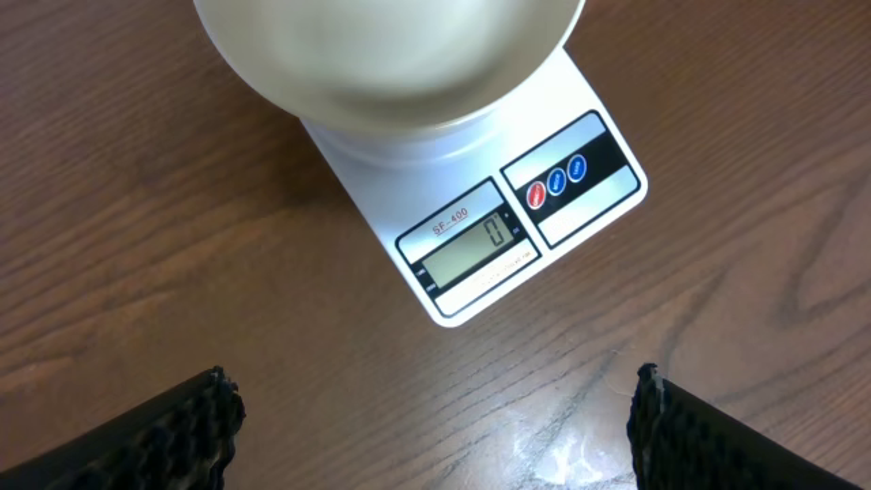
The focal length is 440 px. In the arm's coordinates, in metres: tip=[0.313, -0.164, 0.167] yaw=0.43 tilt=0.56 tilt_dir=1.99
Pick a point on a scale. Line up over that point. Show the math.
Scale: pixel (482, 198)
Going straight down, the gripper lands at: (434, 331)
Offset right in the image: about 0.026 m
Offset up in the image: about 0.077 m
Image right, in the arm's axes = (cos(yaw), sin(yaw)) = (cos(0.43), sin(0.43)) = (0.909, 0.417)
Image up, in the arm's axes = (-sin(yaw), cos(yaw)) = (-0.417, 0.909)
Move = offset right * image right + offset up * image up = 0.026 * (0.909, 0.417) + 0.077 * (-0.417, 0.909) = (-0.008, 0.081) m
Goal = tip + move = (0.313, -0.164) + (-0.008, 0.081) = (0.305, -0.083) m
Distance to move = sqrt((-0.008)^2 + 0.081^2) = 0.081 m
Lined up before moving (within 0.02 m)? 0.081 >= 0.02, so no
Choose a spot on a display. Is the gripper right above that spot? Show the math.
Display: pixel (487, 237)
Going straight down, the gripper lands at: (434, 331)
Offset right in the image: about 0.029 m
Offset up in the image: about 0.055 m
Image right, in the arm's axes = (cos(yaw), sin(yaw)) = (cos(0.43), sin(0.43)) = (0.909, 0.417)
Image up, in the arm's axes = (-sin(yaw), cos(yaw)) = (-0.417, 0.909)
Move = offset right * image right + offset up * image up = 0.029 * (0.909, 0.417) + 0.055 * (-0.417, 0.909) = (0.003, 0.062) m
Goal = tip + move = (0.313, -0.164) + (0.003, 0.062) = (0.316, -0.102) m
Distance to move = sqrt(0.003^2 + 0.062^2) = 0.062 m
Lined up (within 0.02 m)? 0.062 >= 0.02, so no
